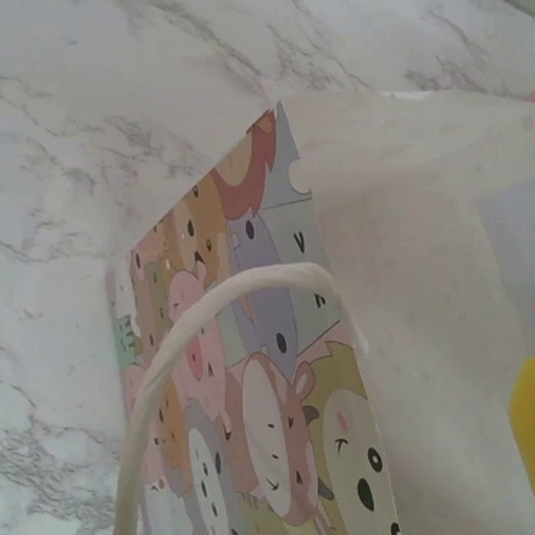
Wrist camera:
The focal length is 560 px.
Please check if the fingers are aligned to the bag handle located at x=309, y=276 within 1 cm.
no

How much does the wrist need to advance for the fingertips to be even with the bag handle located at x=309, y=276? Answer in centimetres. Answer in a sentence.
The forward distance from the fingertips along the gripper's pointing direction to the bag handle located at x=309, y=276 is 4.9 cm.

